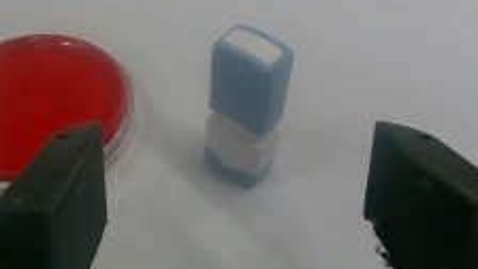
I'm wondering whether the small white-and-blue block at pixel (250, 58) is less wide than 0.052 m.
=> Yep
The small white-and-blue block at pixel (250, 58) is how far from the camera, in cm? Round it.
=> 14 cm
